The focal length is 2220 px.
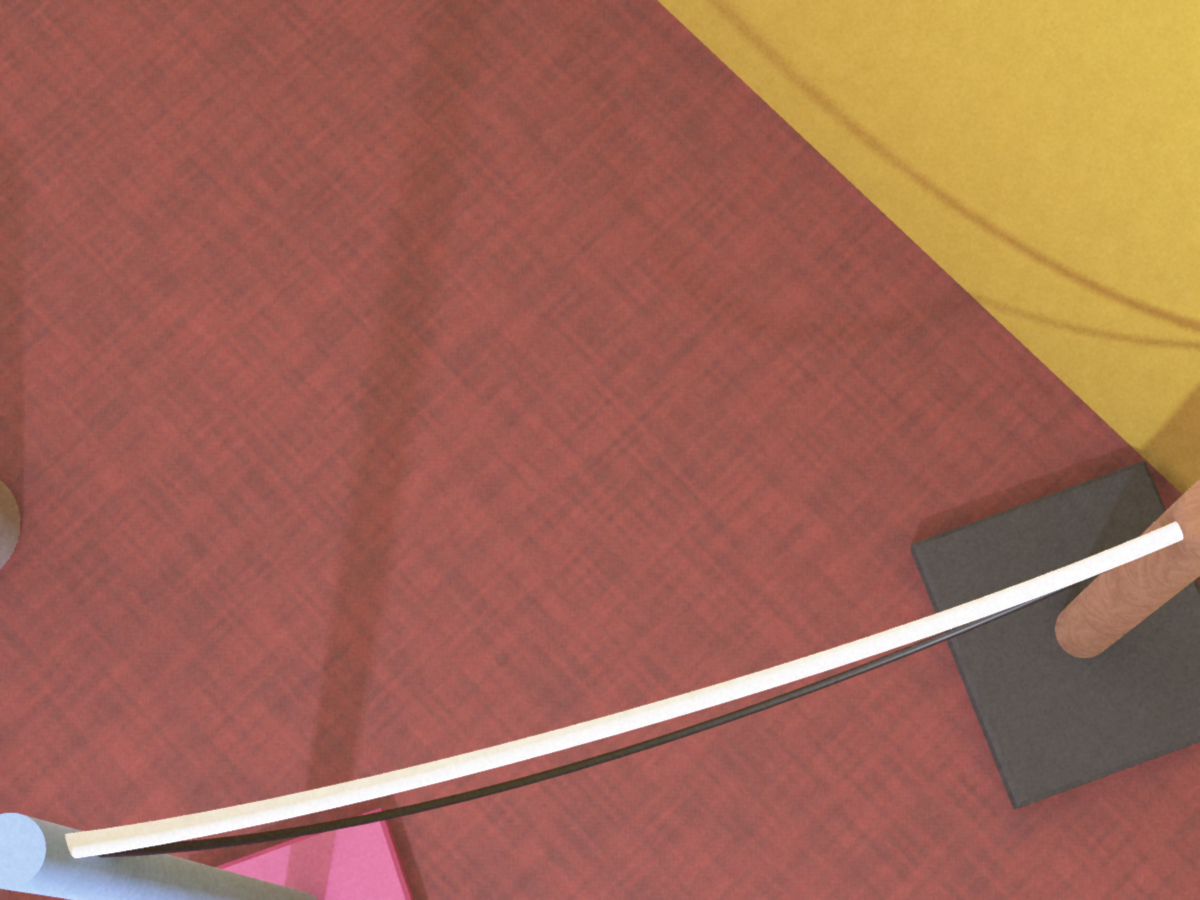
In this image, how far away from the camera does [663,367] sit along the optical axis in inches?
38.30

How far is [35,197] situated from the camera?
1.000m

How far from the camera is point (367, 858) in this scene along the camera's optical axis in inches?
35.88

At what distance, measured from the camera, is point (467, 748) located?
936 mm

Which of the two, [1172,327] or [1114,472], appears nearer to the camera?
[1172,327]

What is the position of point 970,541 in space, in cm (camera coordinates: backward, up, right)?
(-93.5, -3.9, 15.6)

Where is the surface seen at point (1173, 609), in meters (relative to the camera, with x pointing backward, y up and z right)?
(-0.926, -0.067, 0.239)

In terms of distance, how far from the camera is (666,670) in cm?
94.1

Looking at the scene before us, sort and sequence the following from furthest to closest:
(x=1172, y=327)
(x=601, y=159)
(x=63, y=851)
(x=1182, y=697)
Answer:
(x=601, y=159)
(x=1182, y=697)
(x=1172, y=327)
(x=63, y=851)

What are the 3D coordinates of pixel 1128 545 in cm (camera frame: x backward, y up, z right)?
(-71.0, -3.1, 16.9)

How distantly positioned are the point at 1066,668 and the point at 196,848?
441mm

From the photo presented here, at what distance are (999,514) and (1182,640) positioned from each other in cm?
9.1

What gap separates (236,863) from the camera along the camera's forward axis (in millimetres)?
913

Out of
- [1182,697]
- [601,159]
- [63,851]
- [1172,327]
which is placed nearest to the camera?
[63,851]

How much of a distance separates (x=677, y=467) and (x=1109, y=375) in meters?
0.187

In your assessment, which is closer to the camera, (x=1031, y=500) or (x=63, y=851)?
(x=63, y=851)

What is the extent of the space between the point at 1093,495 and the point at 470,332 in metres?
0.278

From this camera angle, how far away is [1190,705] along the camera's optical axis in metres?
0.916

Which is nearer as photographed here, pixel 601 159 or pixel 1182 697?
pixel 1182 697

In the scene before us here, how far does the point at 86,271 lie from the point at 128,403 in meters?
0.065

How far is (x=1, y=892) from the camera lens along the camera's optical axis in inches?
36.51

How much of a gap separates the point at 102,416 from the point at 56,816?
0.174 meters

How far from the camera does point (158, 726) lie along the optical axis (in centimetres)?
94.2
